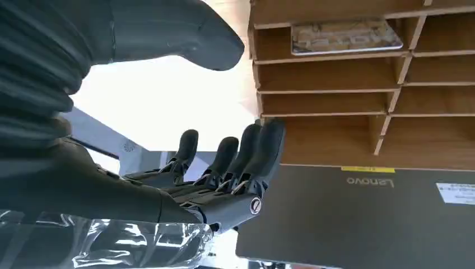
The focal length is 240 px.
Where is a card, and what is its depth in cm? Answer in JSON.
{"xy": [345, 36], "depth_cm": 13.4}
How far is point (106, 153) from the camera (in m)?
3.447
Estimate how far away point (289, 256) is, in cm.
29.6
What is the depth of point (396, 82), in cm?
17.3
